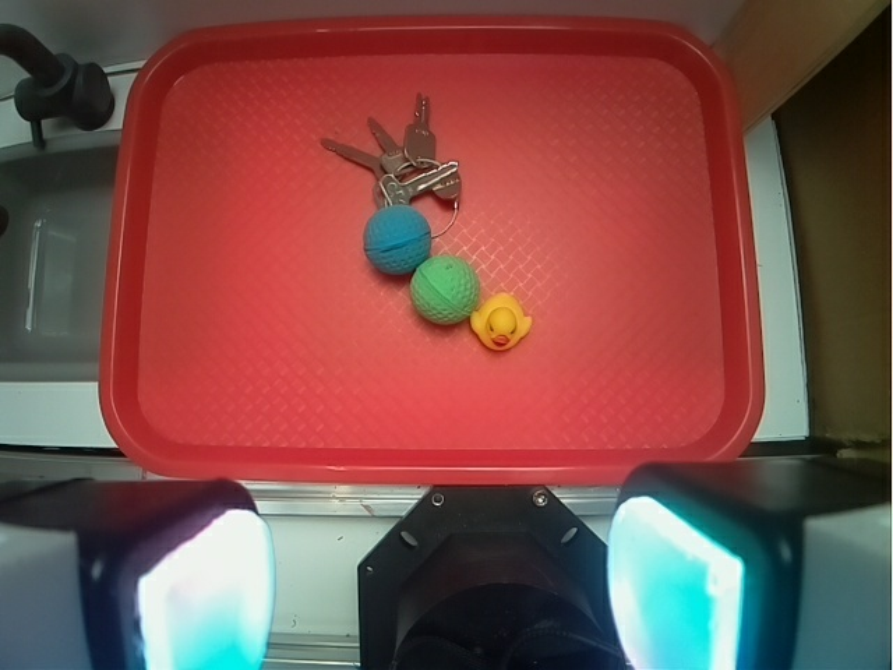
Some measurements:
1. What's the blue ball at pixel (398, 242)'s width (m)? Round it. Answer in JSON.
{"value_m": 0.04}
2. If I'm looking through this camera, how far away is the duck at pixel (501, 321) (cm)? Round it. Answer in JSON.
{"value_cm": 26}
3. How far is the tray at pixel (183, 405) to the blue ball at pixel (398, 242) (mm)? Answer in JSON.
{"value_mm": 171}
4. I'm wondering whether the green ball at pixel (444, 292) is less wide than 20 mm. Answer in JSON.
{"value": false}
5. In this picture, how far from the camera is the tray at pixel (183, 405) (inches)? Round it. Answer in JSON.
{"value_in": 11}
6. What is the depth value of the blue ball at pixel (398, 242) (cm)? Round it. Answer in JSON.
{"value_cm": 26}
